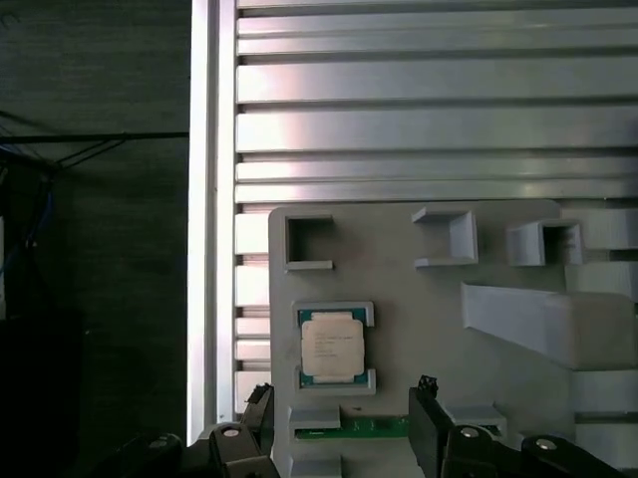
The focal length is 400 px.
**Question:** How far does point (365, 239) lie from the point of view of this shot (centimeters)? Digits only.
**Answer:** 29

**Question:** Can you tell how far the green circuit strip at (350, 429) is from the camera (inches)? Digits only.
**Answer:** 10

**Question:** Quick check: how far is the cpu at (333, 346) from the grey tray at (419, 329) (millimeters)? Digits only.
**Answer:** 65

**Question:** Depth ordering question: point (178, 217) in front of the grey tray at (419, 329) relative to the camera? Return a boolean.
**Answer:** false

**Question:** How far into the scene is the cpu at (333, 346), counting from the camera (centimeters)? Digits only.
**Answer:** 27

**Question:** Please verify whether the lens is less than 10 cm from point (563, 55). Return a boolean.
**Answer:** false

